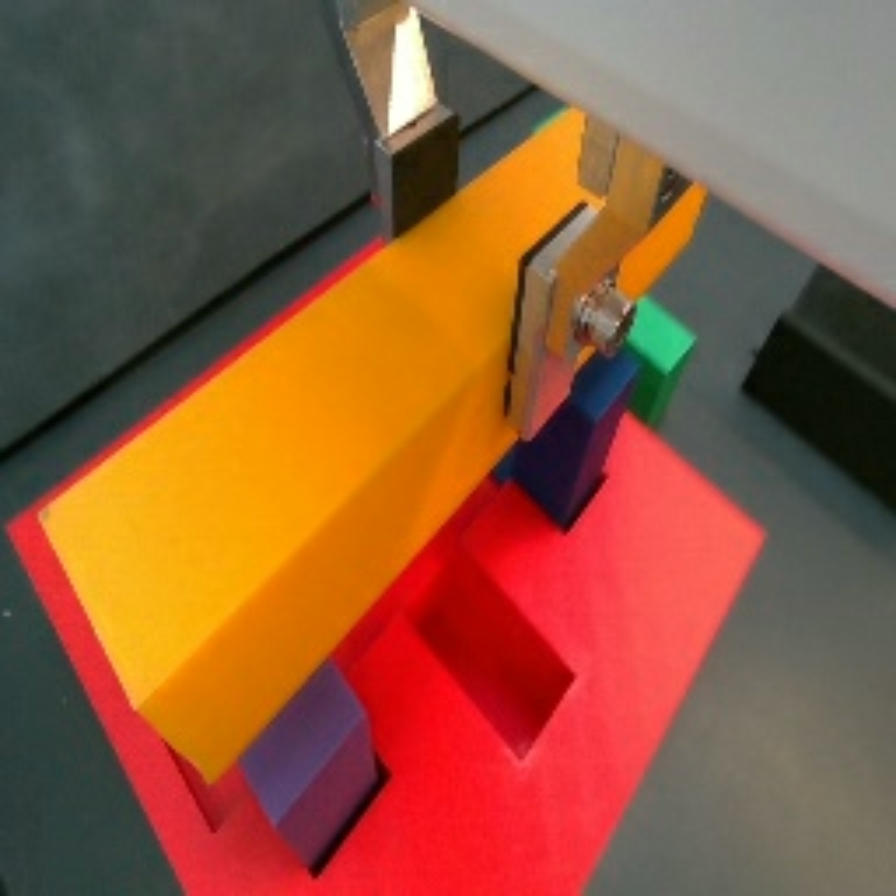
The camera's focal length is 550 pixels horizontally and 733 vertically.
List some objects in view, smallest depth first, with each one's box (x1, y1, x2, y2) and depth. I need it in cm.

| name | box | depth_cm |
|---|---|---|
| black plastic part | [374, 105, 458, 238] | 13.1 |
| blue block | [242, 662, 378, 868] | 13.8 |
| blue block | [511, 354, 637, 528] | 21.6 |
| green block | [626, 298, 696, 427] | 30.4 |
| black plastic part | [742, 270, 896, 508] | 30.5 |

